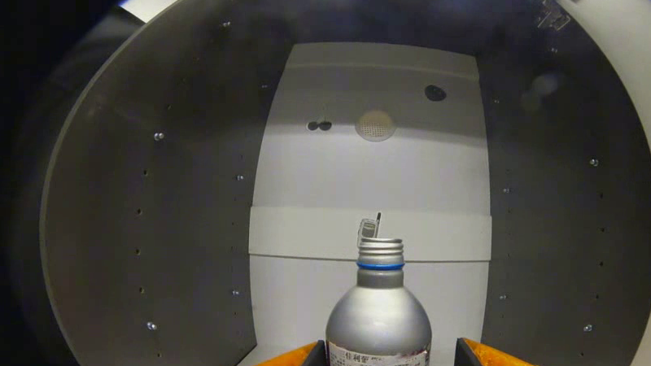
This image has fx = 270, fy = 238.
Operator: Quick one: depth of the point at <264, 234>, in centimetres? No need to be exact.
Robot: 33 cm
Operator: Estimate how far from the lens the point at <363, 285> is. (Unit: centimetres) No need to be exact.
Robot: 12 cm
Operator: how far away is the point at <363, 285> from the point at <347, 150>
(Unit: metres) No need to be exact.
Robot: 0.25 m
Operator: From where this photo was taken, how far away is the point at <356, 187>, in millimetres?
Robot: 327 mm
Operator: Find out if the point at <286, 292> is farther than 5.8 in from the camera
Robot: Yep
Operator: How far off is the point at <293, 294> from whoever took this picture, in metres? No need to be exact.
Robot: 0.31 m
